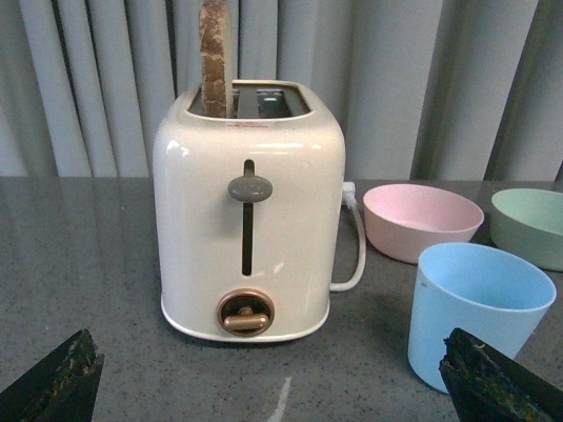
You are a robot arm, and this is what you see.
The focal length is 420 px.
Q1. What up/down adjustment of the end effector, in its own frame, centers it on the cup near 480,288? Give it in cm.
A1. The up/down offset of the cup near 480,288 from the tool axis, in the end effector's frame, is 10.1 centimeters down.

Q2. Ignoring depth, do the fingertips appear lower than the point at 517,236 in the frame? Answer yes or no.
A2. Yes.

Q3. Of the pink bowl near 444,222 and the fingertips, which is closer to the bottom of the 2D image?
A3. The fingertips are closer to the bottom edge than the pink bowl near 444,222.

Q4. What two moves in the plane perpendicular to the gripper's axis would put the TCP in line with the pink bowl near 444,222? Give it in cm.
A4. The gripper should go 22.8 centimeters to the right and 13.4 centimeters down.

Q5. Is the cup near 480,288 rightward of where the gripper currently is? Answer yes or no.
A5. Yes.

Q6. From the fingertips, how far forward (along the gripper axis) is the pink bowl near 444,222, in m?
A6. 0.327 meters more.

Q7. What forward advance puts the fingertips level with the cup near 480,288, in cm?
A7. 16.0 centimeters more.

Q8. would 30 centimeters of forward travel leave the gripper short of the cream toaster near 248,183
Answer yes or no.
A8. No.

